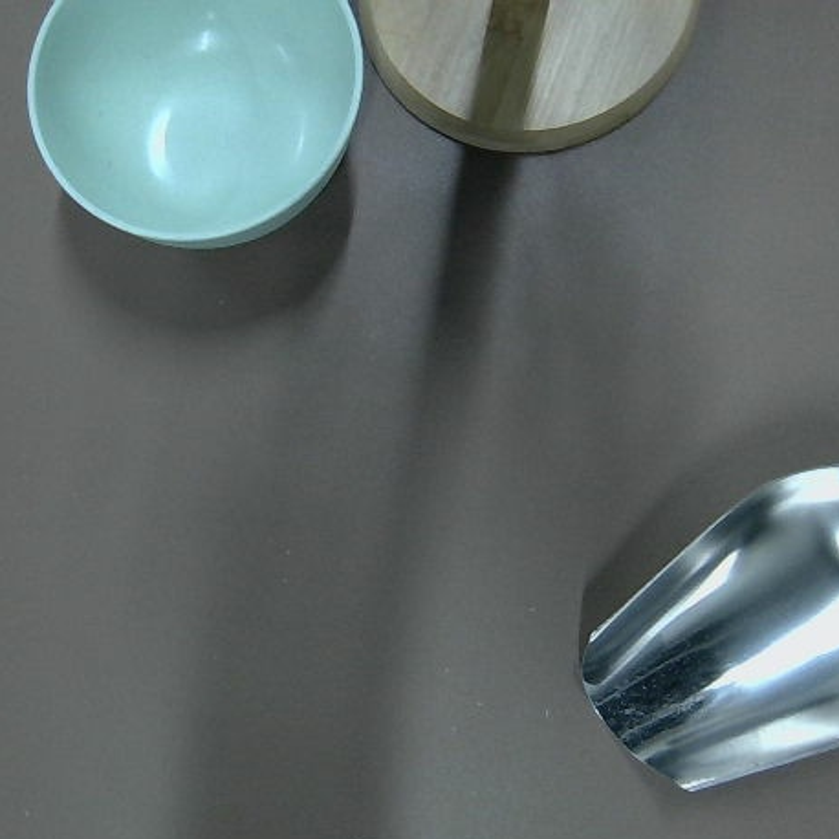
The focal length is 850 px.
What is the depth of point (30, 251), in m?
0.39
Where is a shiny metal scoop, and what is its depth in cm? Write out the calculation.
Location: (777, 645)
Endpoints: (732, 509), (814, 754)
Size in the image = √((814 - 732)² + (754 - 509)²) = 258 px
True size ≈ 9.6 cm
Depth = focal length × true size / size in the image = 850 × 9.6 / 258 = 31.6 cm
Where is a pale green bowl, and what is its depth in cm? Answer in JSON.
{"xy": [191, 119], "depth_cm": 38.0}
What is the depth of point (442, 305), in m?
0.37
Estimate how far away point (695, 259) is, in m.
0.36
